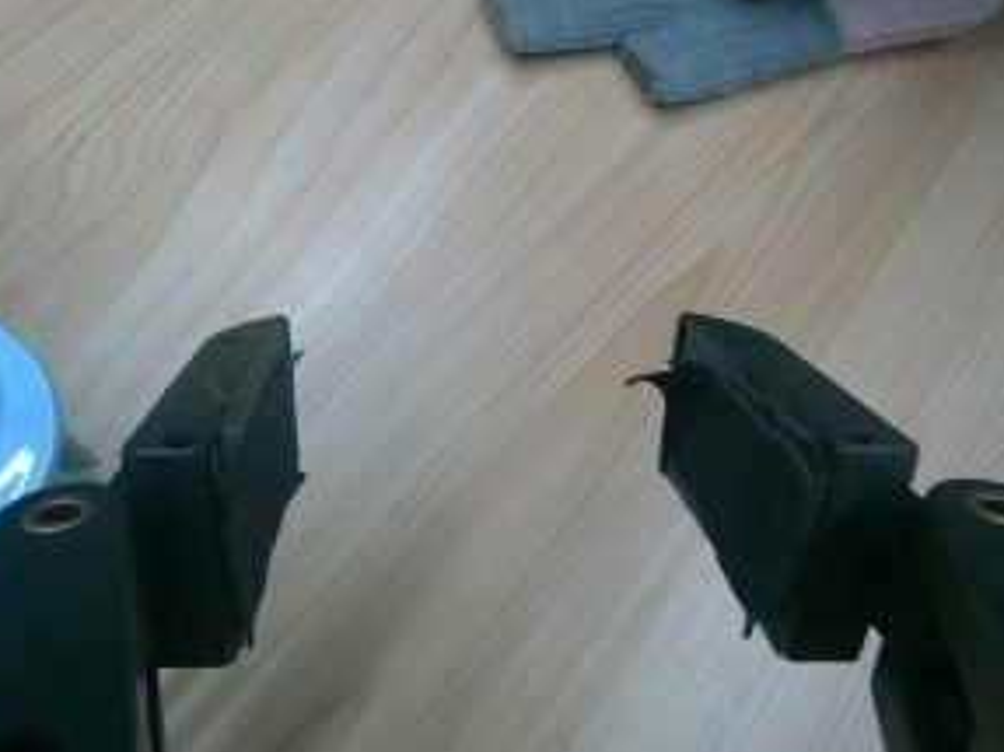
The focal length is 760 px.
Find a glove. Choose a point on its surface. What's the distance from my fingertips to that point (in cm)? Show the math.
Where the fingertips would meet: pixel (498, 402), depth ≈ 11.2 cm
Glove: pixel (687, 22), depth ≈ 23.7 cm
Ahead = object depth − fingertip depth = 23.7 − 11.2 = 12.5 cm
Right of the fingertips ≈ 7.1 cm
Down from the fingertips ≈ -11.7 cm
Distance = √(ahead² + right² + down²) = √(12.5² + 7.1² + (-11.7)²) = 18.5 cm
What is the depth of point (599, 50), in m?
0.243
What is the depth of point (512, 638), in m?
0.172
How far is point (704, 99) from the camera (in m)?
0.236
